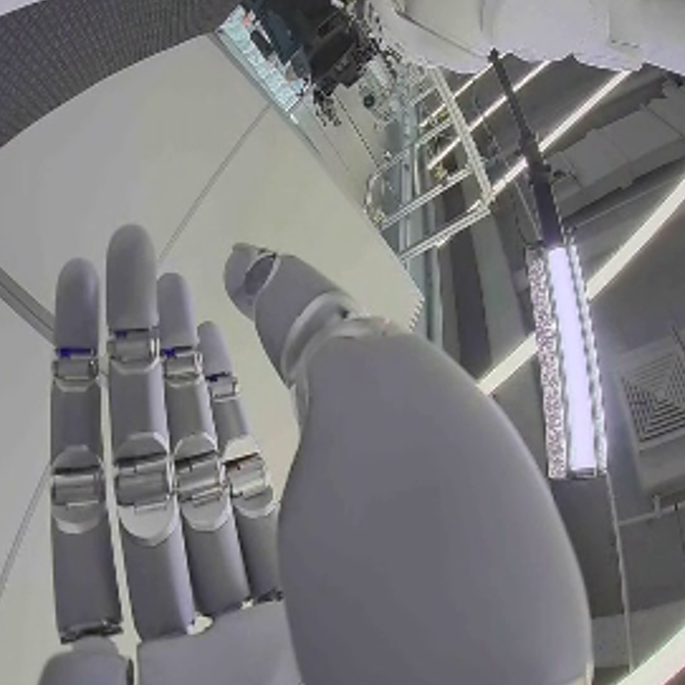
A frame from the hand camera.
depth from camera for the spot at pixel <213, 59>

About 109.0 cm.

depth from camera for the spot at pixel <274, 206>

About 129.4 cm.

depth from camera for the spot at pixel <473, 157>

About 143.5 cm.

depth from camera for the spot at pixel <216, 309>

About 119.8 cm.

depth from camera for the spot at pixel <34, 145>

About 74.2 cm.

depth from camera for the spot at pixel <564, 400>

About 55.2 cm.

